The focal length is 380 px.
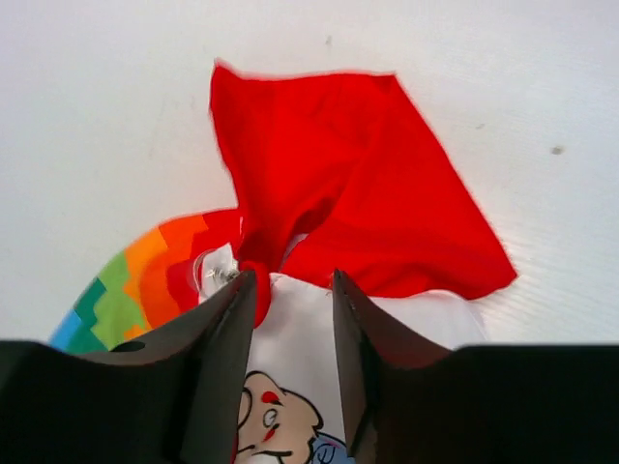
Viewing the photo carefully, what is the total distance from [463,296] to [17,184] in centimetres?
46.3

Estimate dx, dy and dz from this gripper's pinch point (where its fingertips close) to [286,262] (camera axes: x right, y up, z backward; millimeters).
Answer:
(-9, 0, -104)

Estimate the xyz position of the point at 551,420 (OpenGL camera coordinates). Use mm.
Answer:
(19, -15, -30)

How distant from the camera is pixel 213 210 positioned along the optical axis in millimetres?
341

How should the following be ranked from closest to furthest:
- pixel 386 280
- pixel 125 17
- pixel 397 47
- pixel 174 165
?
pixel 386 280, pixel 397 47, pixel 174 165, pixel 125 17

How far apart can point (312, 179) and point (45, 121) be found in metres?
0.34

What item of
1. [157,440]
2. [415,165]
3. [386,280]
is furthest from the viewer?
[415,165]

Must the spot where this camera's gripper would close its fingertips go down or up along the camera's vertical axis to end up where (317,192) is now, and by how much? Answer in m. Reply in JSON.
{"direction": "up", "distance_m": 0.049}

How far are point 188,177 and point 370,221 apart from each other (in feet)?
0.62

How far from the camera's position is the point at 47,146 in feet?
1.35

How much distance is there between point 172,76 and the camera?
1.257 ft

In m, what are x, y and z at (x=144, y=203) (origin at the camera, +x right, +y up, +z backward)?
(-0.159, 0.033, -0.362)

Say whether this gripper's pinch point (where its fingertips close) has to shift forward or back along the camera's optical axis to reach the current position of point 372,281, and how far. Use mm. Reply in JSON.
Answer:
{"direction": "forward", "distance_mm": 93}

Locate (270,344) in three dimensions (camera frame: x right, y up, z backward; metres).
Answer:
(-0.023, -0.064, -0.225)

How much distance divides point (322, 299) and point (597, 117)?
0.24 m

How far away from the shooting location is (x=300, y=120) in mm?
311

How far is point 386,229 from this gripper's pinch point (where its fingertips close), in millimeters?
122

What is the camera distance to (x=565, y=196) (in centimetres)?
26.8

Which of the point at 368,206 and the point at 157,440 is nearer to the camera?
the point at 157,440

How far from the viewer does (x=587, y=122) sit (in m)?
0.27

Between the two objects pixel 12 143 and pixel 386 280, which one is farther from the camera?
pixel 12 143

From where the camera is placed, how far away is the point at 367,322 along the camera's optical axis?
9.5cm

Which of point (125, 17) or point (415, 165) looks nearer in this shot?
point (415, 165)

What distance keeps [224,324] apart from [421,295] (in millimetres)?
157

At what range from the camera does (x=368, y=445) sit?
0.08 metres

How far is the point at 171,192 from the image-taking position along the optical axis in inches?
14.03

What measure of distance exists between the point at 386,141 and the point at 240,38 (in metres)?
0.20
